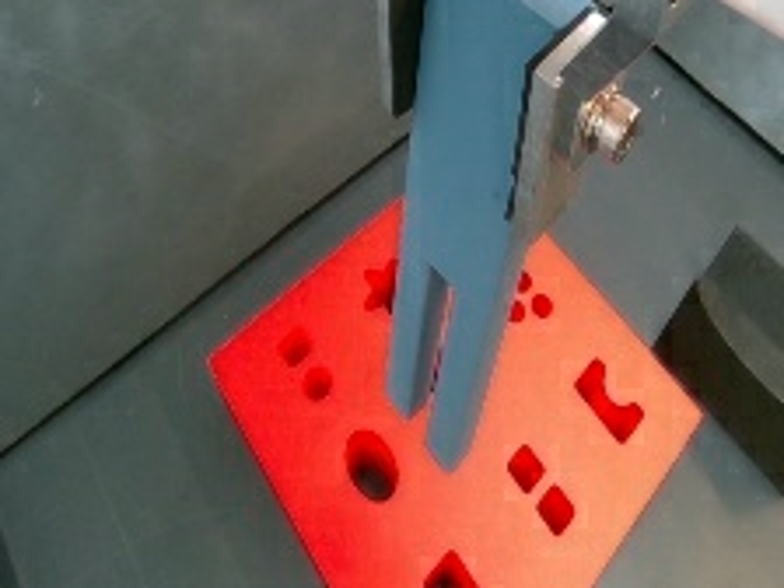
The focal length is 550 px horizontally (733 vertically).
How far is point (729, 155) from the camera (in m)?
0.53
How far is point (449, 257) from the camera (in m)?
0.17
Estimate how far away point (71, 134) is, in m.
0.35
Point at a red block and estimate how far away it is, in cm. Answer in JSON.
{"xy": [463, 579], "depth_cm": 30.9}
